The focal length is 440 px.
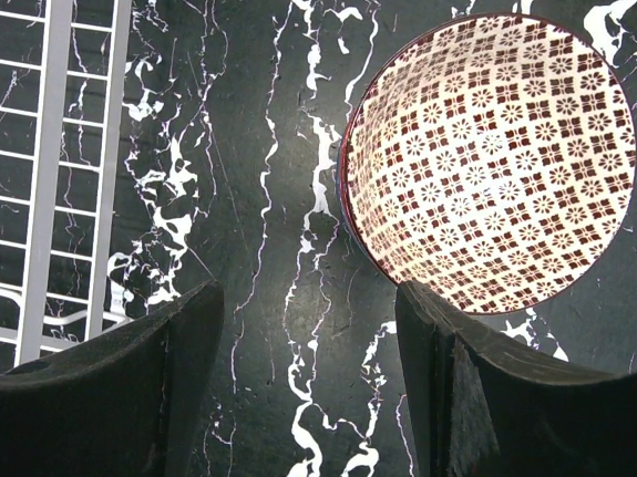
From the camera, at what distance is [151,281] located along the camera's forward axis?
309mm

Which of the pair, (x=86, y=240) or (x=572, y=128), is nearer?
(x=572, y=128)

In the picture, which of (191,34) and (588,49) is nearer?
(588,49)

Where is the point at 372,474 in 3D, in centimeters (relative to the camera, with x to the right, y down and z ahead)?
(3.9, 16.9, 30.9)

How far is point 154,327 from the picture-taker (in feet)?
0.321

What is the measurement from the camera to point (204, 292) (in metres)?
0.128

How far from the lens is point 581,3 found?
26.4cm

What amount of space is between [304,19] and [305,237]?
0.142m

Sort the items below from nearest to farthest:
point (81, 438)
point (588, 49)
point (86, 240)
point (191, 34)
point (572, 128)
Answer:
point (81, 438) → point (588, 49) → point (572, 128) → point (191, 34) → point (86, 240)

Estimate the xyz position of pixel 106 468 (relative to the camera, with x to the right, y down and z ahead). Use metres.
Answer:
(-0.034, 0.037, 0.071)

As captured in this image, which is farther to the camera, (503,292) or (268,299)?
(268,299)

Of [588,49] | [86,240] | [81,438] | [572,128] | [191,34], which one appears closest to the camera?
[81,438]

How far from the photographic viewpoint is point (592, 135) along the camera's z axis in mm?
175

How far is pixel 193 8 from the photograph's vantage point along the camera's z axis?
0.942ft

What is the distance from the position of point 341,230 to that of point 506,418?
0.233 meters

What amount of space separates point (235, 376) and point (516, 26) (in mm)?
269

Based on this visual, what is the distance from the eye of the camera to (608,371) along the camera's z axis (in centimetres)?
28.5

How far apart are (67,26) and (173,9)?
110 millimetres

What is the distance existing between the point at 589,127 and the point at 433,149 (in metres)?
0.063

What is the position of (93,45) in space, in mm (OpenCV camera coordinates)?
(-151, -129, 295)

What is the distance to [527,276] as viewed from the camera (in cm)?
18.0

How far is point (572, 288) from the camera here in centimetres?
28.3

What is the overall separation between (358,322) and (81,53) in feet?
0.858
